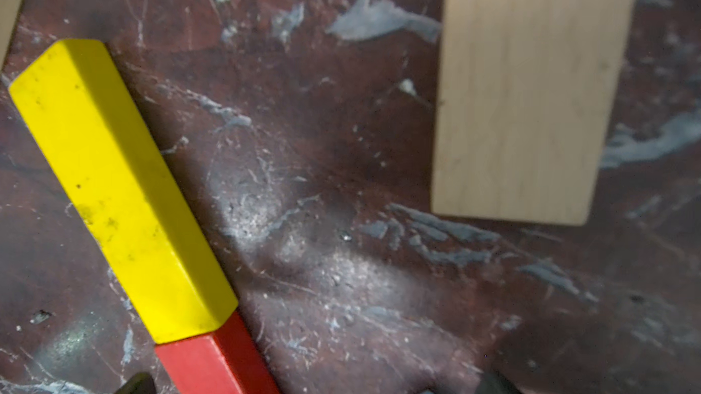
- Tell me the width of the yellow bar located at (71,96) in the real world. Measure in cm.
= 3.2
